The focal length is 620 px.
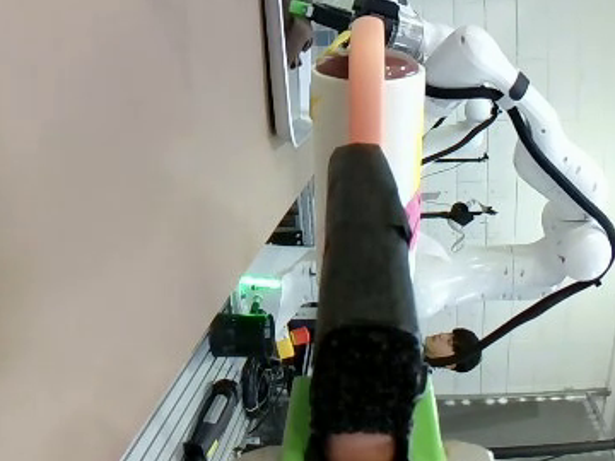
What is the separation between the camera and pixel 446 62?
0.92 metres

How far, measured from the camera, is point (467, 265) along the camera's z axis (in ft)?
3.66

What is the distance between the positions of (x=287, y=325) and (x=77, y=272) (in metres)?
1.01

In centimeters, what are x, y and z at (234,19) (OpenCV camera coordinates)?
(-8.6, -24.9, 70.3)

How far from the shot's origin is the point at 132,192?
442 millimetres

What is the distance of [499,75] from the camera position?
89.8cm

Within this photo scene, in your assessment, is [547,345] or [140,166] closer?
[140,166]

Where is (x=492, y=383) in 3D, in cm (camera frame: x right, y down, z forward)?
(134.8, 112.0, 430.1)

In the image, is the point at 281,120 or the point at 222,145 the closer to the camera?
the point at 222,145

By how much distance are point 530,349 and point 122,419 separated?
4.18 meters

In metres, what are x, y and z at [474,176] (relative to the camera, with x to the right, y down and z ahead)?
(1.024, -0.328, 3.713)

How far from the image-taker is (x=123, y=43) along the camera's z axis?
0.42 m

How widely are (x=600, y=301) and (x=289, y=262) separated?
11.439 ft

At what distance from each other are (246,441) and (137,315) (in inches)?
33.92

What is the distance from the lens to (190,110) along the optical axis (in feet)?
1.86

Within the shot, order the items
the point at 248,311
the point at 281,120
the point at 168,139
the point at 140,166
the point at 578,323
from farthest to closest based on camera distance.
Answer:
the point at 578,323 > the point at 248,311 > the point at 281,120 > the point at 168,139 > the point at 140,166

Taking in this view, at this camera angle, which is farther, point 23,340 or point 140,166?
point 140,166

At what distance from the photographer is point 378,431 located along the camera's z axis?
0.11 m

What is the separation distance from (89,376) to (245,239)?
39.2cm

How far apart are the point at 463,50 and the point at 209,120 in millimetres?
472

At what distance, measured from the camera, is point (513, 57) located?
3.66 m

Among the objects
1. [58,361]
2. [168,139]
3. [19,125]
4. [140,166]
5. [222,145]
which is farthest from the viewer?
[222,145]

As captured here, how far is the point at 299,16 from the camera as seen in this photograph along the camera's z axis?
3.085 ft
